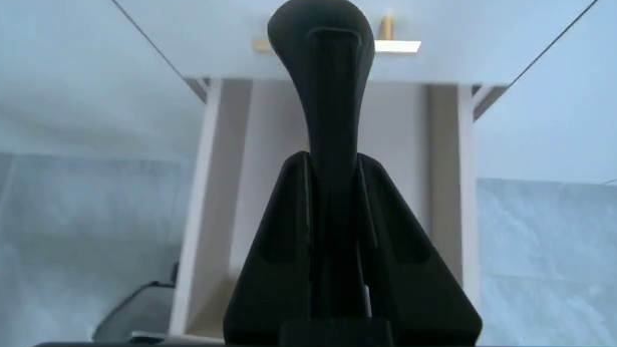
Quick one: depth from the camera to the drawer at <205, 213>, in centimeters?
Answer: Its depth is about 42.7 centimeters.
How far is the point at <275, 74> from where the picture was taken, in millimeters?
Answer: Estimated at 383 millimeters.
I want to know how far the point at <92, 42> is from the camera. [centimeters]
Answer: Depth: 32.6 centimeters.
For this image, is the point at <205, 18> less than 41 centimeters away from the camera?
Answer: yes
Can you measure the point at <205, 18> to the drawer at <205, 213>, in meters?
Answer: Approximately 0.240 meters.
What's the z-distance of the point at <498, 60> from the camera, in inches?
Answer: About 13.3 inches.
